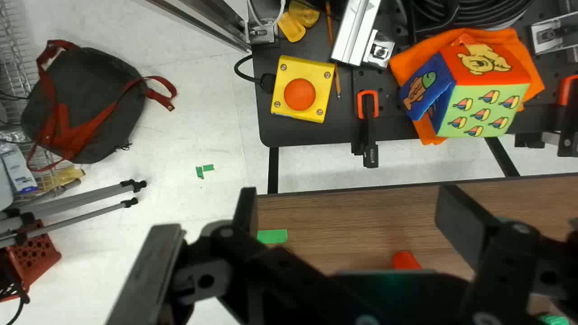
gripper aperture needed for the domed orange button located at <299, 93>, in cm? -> Somewhere near 3.9 cm.
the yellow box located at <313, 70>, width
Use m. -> roughly 0.072 m
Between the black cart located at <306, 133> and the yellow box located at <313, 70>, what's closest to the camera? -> The yellow box is nearer the lens.
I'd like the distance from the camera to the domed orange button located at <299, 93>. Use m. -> Approximately 0.401 m.
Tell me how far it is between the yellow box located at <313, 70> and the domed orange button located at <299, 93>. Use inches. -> 1.7 in or so.
